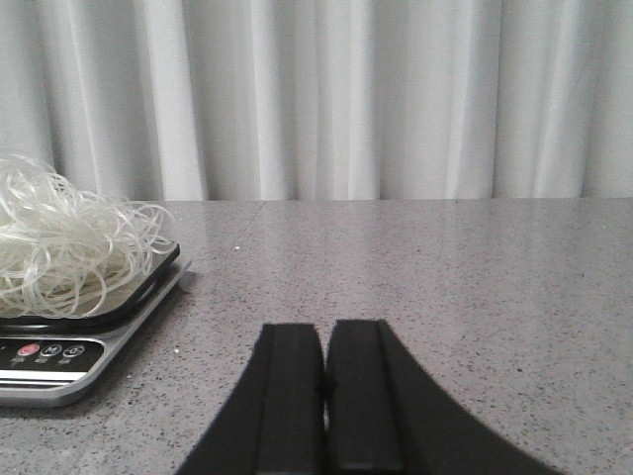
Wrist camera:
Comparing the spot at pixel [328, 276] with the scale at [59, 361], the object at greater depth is the spot at pixel [328, 276].
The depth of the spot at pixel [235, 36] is 27 inches.
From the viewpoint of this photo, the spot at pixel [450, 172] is 28 inches away.
